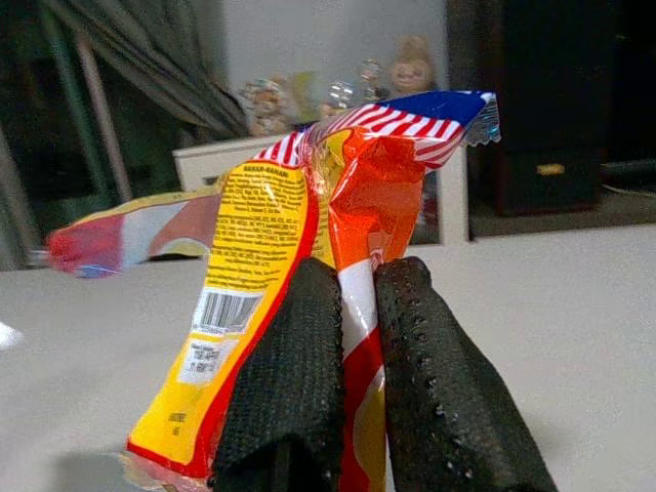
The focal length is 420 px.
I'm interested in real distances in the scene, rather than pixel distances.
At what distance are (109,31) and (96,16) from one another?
0.051m

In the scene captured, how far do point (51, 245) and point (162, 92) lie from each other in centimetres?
122.3

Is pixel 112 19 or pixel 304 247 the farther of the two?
pixel 112 19

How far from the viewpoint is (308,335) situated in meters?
0.066

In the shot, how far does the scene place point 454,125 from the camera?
0.102 meters

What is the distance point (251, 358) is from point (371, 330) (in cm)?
2.5

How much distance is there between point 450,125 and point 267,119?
1.144 meters

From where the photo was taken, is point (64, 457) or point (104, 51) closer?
point (64, 457)

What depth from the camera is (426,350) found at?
0.212 feet

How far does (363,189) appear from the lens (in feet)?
0.349

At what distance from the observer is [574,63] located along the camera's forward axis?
86.2 cm

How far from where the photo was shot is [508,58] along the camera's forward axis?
0.879 meters

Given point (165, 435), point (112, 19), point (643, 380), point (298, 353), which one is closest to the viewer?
point (298, 353)

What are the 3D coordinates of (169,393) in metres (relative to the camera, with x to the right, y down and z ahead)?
(-0.049, 0.048, 0.128)

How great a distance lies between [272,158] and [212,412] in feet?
0.286

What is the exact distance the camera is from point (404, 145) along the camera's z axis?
0.342 feet

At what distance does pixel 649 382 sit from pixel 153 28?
1.378 metres

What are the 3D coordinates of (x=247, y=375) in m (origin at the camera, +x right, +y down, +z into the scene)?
(-0.012, 0.021, 0.063)

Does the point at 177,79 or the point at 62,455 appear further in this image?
the point at 177,79

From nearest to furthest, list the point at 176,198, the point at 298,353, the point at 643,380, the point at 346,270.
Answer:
the point at 298,353 < the point at 346,270 < the point at 176,198 < the point at 643,380

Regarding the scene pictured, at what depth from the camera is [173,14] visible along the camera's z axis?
3.871 feet

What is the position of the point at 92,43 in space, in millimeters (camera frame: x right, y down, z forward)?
(-704, -593, 1232)

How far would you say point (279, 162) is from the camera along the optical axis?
149mm
